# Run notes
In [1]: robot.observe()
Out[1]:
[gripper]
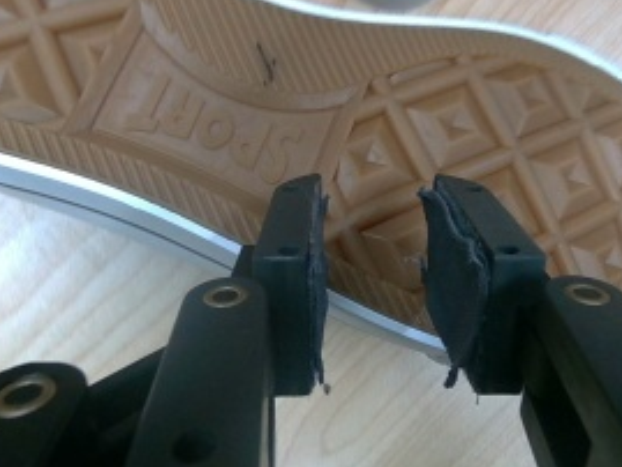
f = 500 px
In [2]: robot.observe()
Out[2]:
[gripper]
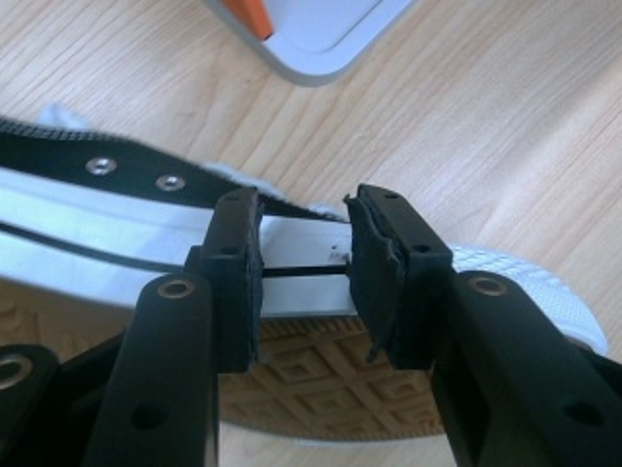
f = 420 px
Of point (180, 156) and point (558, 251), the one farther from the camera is point (558, 251).
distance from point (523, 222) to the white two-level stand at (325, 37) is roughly 4.8 inches
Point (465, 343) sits 2.8 inches from the camera.
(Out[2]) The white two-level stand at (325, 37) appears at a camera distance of 7.3 inches.
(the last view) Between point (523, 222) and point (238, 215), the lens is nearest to point (238, 215).
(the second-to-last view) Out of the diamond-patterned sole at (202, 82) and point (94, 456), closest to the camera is point (94, 456).
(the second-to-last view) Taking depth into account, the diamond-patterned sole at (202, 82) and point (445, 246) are 3.2 inches apart.
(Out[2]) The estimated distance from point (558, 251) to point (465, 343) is 6.3 inches.
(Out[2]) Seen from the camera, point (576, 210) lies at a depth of 8.1 inches.
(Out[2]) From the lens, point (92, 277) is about 4.3 inches away.
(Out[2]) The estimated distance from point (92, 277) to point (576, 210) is 8.2 inches.
